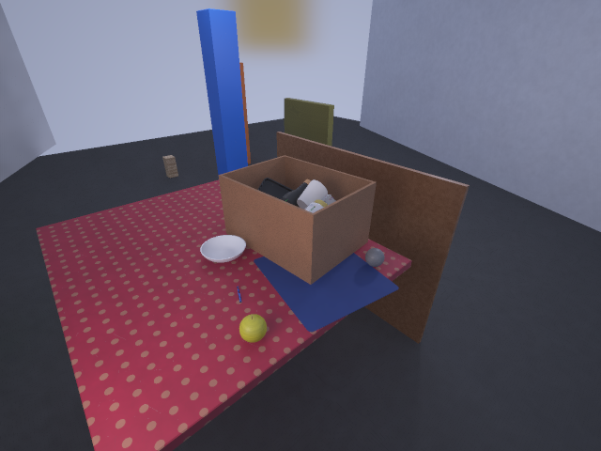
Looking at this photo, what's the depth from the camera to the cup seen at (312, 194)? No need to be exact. 91 centimetres
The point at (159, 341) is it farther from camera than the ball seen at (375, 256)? no
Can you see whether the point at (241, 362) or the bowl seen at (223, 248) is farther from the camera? the bowl seen at (223, 248)
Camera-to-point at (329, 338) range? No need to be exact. 142 centimetres
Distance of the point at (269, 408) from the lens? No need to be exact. 114 centimetres
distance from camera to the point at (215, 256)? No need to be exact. 94 centimetres
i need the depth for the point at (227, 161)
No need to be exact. 238 centimetres
